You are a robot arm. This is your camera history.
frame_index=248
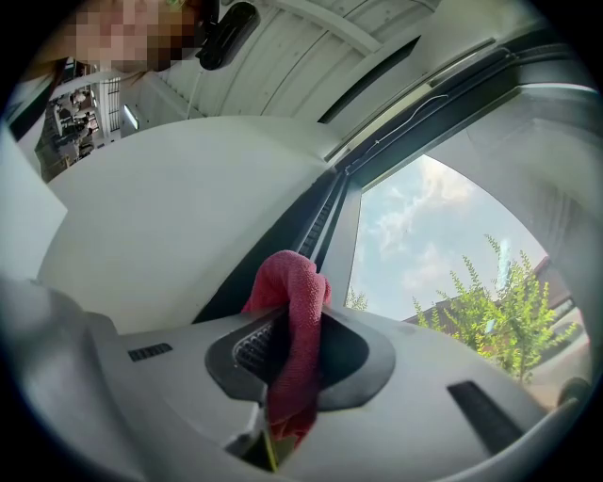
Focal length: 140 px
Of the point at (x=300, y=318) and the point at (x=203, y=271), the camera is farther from the point at (x=203, y=271).
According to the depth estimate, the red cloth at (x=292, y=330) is 84 mm from the camera.
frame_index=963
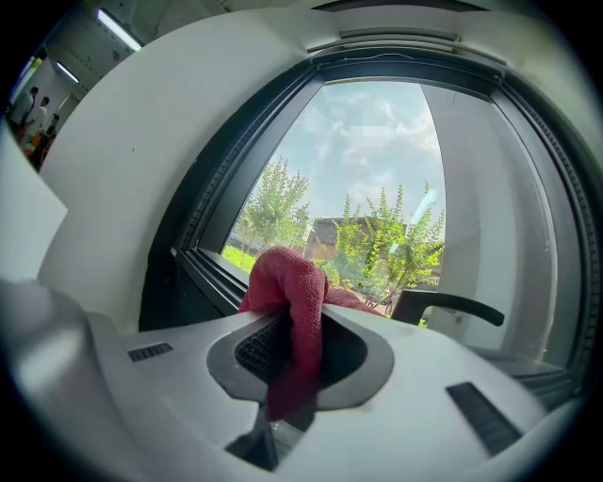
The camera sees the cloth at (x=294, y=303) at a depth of 85 mm.
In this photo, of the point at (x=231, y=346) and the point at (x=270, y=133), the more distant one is the point at (x=270, y=133).
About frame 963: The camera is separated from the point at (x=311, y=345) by 75 mm.
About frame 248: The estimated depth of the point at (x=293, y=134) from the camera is 395 mm.
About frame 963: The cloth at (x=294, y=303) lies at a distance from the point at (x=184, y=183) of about 285 mm.
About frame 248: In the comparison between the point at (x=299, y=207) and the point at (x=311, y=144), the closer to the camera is the point at (x=299, y=207).
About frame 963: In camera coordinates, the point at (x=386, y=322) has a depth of 70 mm.
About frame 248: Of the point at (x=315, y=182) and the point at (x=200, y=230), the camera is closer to the point at (x=200, y=230).
